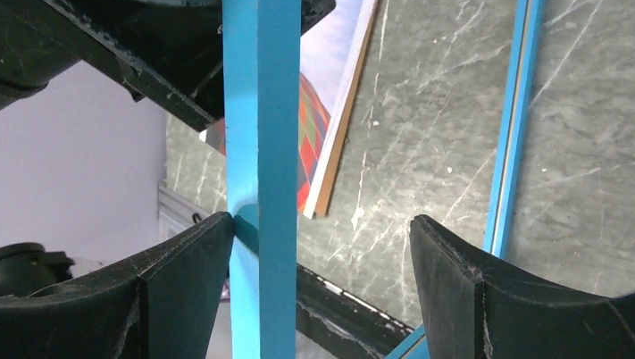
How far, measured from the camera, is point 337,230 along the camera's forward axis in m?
0.571

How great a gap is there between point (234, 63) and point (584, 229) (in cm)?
37.4

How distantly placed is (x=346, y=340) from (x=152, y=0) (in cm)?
56.7

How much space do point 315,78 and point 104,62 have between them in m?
0.409

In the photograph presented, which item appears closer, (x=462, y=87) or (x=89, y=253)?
(x=462, y=87)

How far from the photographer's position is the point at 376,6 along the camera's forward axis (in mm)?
462

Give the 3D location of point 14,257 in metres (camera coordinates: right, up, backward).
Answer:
(-0.291, -0.075, -0.386)

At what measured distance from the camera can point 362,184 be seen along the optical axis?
0.525 metres

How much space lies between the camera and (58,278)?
412mm

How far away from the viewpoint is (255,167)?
0.131m

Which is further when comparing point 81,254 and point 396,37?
point 81,254

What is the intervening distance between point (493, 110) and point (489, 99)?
12 mm

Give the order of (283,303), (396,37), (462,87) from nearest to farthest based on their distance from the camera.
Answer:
(283,303), (462,87), (396,37)

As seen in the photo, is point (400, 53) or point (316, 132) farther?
point (316, 132)

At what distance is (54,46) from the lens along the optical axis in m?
0.152

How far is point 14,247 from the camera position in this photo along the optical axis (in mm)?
390

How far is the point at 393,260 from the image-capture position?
0.513 m

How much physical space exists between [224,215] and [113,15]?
73 millimetres

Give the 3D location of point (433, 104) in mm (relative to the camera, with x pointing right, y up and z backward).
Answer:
(134, 87, -437)

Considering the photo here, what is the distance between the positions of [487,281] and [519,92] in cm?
35.2

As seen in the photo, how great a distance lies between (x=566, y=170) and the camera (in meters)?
0.360

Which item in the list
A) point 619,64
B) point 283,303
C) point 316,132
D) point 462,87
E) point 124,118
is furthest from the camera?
point 124,118

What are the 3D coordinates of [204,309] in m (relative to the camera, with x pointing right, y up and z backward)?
(-0.034, -0.039, -0.117)
